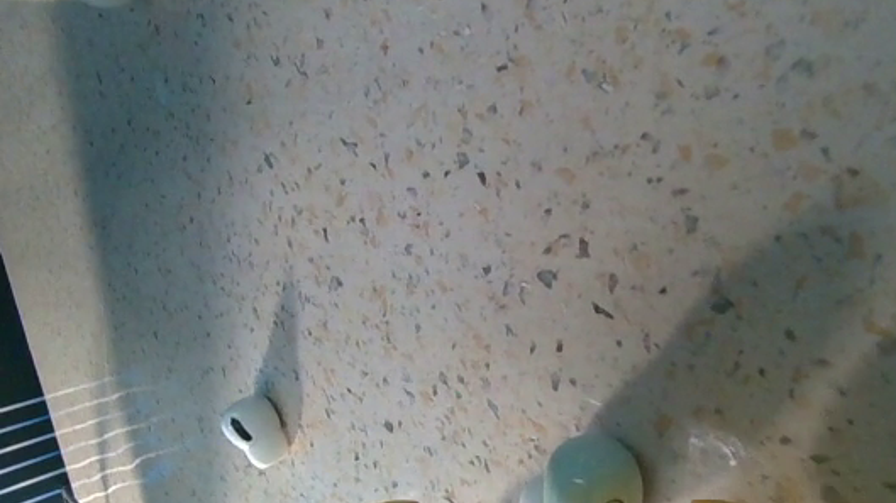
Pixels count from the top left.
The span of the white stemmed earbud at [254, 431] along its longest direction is 2.2 centimeters.
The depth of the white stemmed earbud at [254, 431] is 19.6 centimeters.
